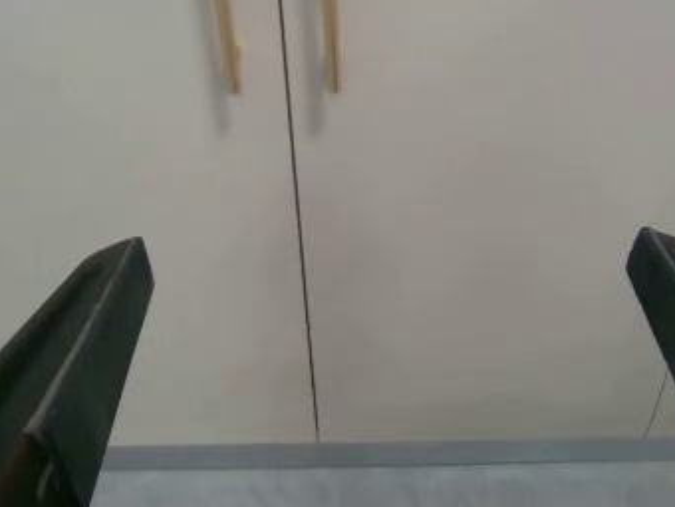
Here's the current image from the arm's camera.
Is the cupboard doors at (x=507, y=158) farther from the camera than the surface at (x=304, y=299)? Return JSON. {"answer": false}
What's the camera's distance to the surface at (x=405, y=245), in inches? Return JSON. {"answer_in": 23.4}
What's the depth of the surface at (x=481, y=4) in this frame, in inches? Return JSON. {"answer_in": 18.9}
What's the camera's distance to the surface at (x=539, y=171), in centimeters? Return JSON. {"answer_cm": 55.2}
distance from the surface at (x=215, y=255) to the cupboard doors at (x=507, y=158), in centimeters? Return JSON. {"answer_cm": 27.1}
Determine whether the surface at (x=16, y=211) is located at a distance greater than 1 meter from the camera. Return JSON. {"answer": false}
